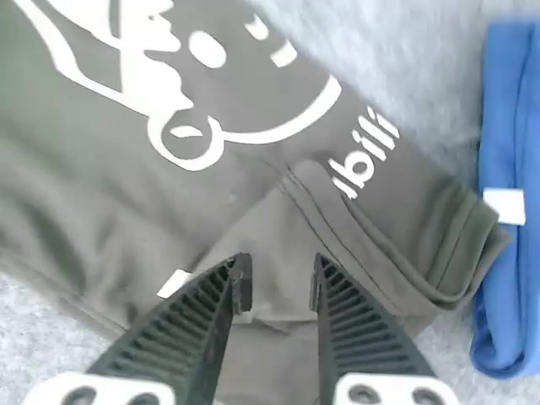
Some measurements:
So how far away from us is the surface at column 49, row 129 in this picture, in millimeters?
Depth: 159 mm.
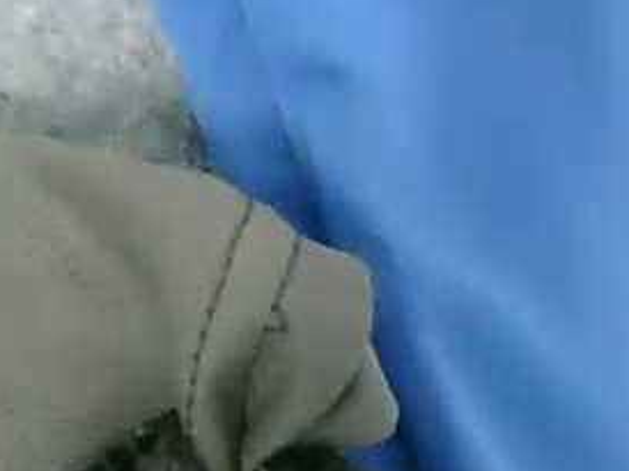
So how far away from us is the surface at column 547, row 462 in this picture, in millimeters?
Depth: 148 mm.
